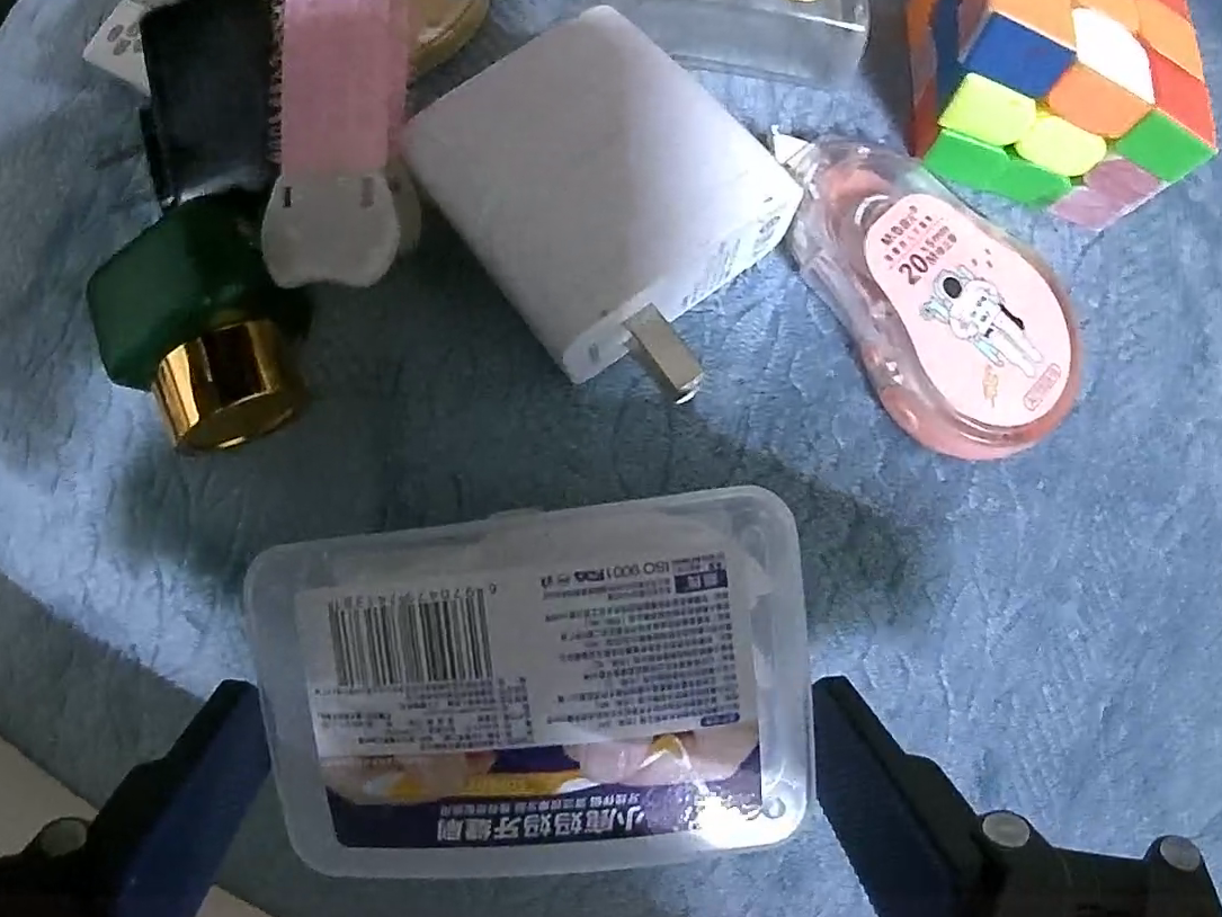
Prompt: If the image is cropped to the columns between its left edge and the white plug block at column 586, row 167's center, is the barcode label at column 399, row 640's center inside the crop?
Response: yes

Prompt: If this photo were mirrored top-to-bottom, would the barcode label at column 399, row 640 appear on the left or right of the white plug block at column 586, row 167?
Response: left

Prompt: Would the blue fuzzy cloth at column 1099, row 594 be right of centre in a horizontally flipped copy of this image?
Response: no

